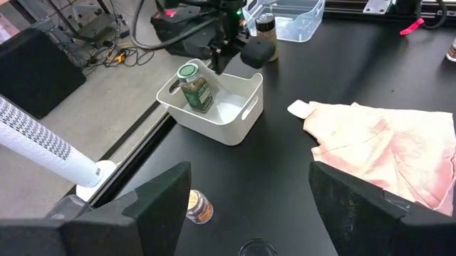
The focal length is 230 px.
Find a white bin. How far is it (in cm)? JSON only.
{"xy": [235, 119], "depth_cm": 39.4}
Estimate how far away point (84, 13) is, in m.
3.41
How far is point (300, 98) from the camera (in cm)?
48.9
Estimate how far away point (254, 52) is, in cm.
36.2
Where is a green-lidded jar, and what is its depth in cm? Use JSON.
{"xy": [195, 86], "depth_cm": 46.4}
